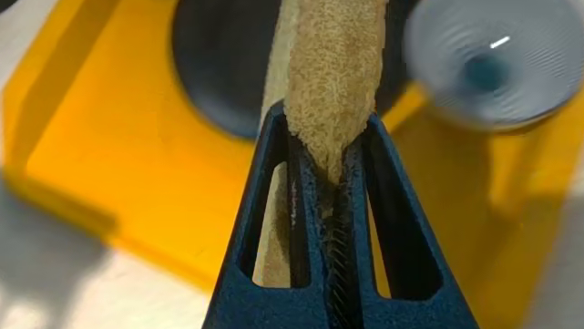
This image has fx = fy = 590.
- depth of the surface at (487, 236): 40.5 centimeters
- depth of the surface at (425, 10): 40.6 centimeters
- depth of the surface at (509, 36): 42.0 centimeters
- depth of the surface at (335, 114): 11.4 centimeters
